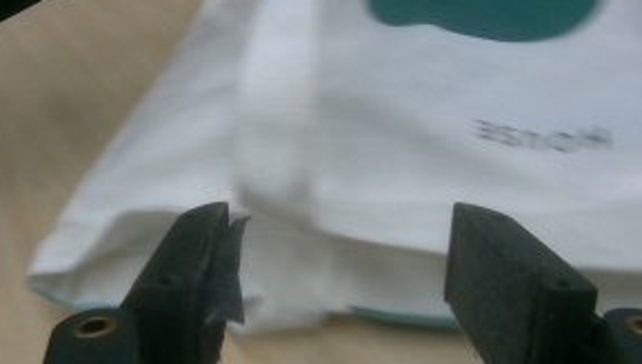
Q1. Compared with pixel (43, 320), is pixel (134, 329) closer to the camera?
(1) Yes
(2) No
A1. 1

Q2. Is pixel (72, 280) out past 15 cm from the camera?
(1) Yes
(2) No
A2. 1

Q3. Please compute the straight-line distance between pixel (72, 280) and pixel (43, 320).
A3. 2.2 cm

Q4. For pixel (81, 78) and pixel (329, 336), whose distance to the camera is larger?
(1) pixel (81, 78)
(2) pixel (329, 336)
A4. 1

